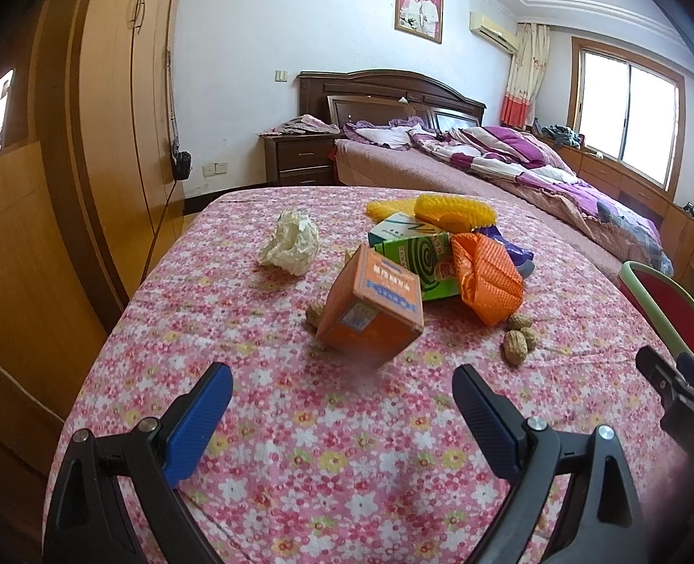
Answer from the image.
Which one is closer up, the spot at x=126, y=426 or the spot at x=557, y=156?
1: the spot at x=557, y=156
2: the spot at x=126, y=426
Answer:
2: the spot at x=126, y=426
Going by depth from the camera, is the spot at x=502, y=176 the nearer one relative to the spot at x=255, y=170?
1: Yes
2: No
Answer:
1: Yes
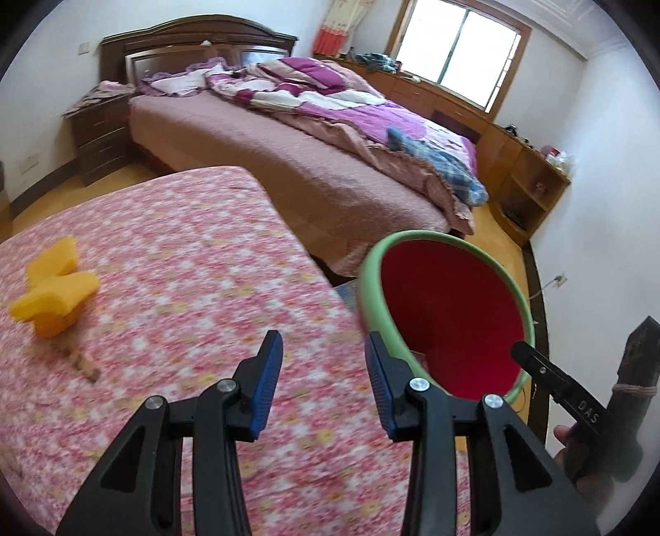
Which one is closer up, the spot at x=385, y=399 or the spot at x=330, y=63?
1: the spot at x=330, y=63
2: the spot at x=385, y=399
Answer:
2: the spot at x=385, y=399
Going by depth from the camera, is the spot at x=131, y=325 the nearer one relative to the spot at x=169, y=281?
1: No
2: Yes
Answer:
2: Yes
